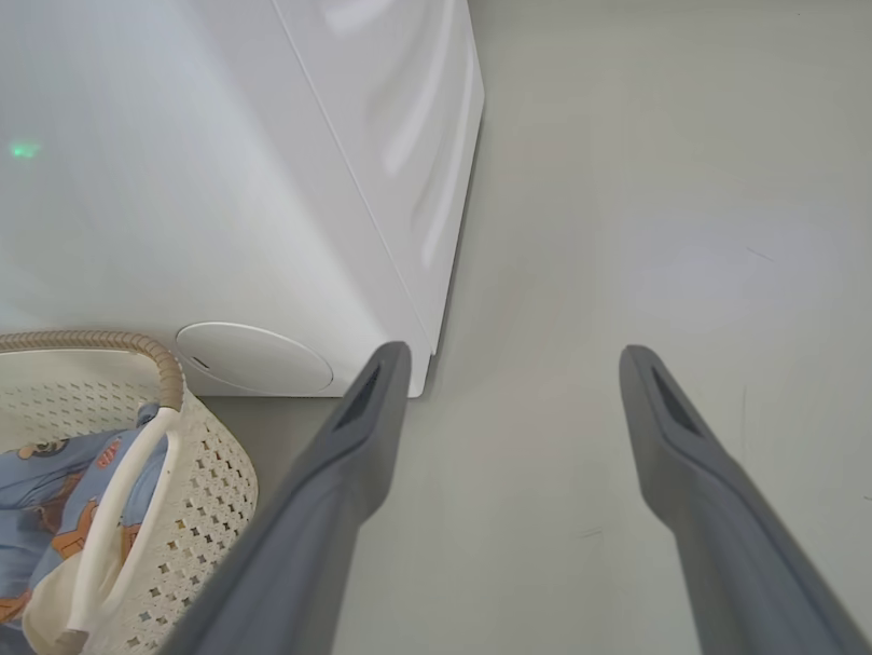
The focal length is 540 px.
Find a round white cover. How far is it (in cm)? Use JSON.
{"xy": [252, 356], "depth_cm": 36.4}
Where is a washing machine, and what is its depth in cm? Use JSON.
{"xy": [185, 153], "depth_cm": 22.5}
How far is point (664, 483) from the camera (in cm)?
8.7
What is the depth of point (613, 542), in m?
0.32
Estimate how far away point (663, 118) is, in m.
0.60
